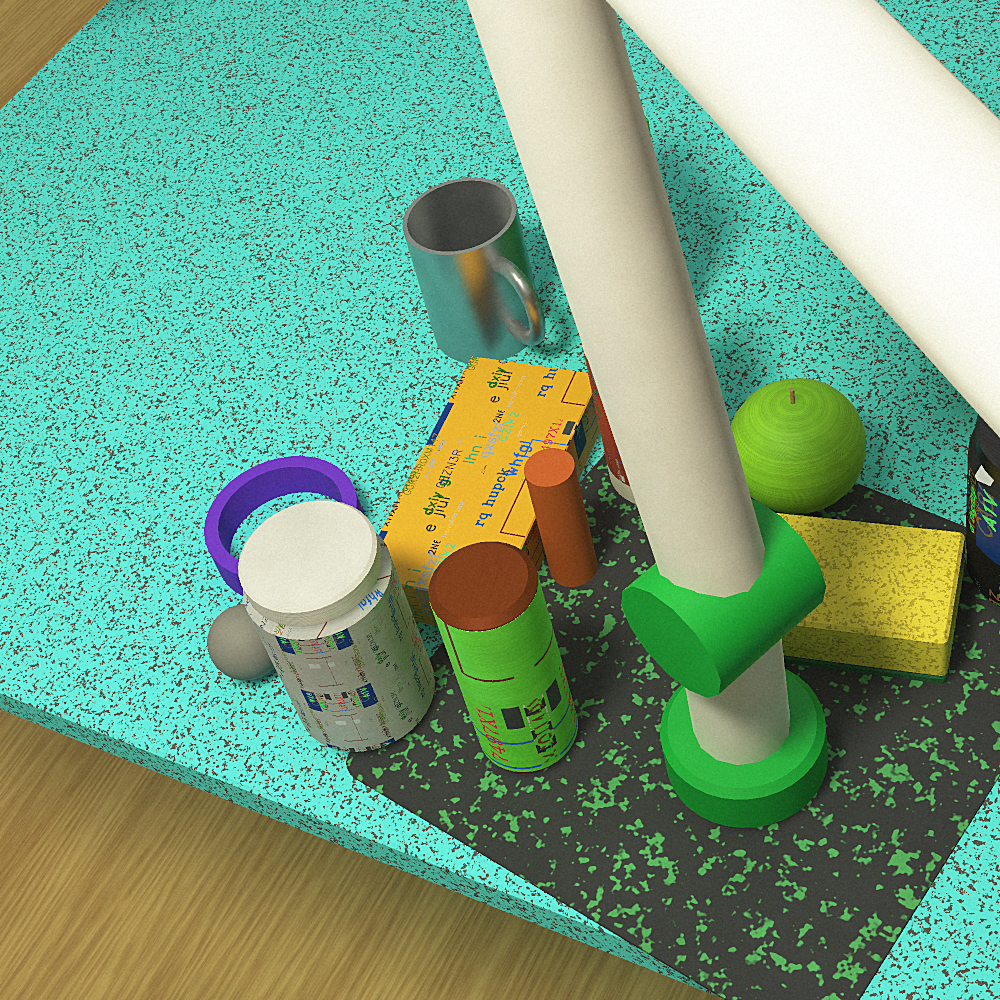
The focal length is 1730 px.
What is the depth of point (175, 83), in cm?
138.1
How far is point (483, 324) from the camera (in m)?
1.08
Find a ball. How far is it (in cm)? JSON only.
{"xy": [237, 646], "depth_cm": 94.5}
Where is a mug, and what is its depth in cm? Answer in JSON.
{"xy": [477, 279], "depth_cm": 105.4}
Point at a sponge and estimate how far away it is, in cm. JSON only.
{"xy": [880, 599], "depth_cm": 88.3}
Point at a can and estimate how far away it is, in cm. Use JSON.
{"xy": [504, 655], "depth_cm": 81.8}
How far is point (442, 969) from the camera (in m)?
1.71
